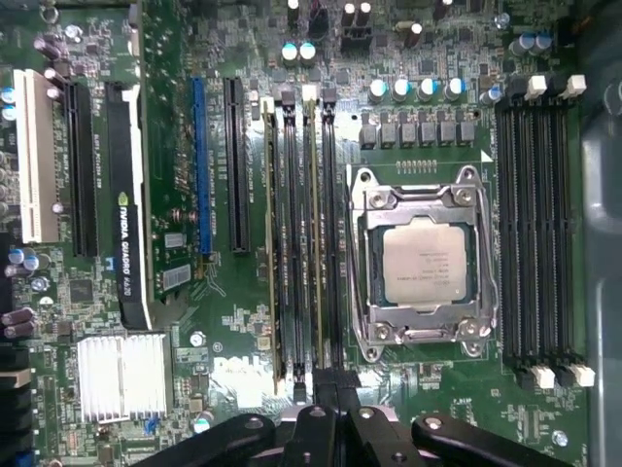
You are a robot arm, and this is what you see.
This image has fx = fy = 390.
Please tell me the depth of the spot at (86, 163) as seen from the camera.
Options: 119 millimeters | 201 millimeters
201 millimeters
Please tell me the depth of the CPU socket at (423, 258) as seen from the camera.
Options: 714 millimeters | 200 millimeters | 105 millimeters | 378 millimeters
200 millimeters
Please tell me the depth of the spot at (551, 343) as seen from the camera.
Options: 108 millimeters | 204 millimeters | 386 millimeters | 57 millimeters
204 millimeters
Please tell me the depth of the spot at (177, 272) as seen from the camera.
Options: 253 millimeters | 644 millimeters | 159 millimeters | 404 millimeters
159 millimeters
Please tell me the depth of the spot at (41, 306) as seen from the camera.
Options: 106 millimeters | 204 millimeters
204 millimeters
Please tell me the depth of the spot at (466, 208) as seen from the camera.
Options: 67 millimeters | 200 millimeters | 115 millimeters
200 millimeters
